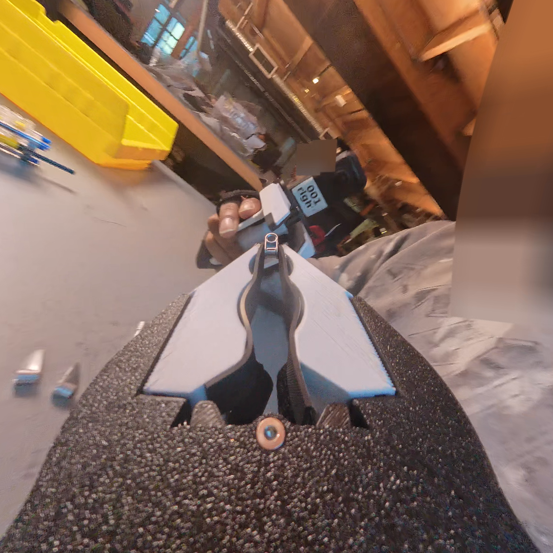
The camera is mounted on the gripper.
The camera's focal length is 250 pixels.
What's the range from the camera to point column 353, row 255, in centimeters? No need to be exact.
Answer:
~45 cm
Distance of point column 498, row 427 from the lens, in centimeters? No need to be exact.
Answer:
~19 cm
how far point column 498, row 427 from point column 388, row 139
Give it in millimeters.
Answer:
~4958 mm
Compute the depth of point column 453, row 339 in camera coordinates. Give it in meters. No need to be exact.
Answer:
~0.24 m
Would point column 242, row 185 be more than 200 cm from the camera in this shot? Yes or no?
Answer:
no
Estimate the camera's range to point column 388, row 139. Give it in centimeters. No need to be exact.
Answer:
~418 cm
